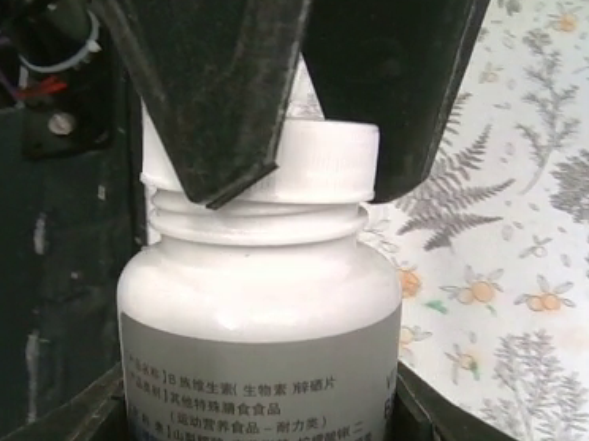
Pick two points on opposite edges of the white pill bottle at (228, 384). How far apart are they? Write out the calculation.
Real size ≈ 4.6 cm
Edge pixels: (125, 384), (395, 384)
Apparent size = 395 − 125 = 270 px
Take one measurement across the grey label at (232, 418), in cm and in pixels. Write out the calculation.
Real size ≈ 4.4 cm
Edge pixels: (132, 421), (389, 415)
Apparent size = √((389 − 132)² + (421 − 415)²) = 257 px
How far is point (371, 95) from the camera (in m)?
0.113
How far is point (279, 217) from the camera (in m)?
0.093
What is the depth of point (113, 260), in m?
0.411
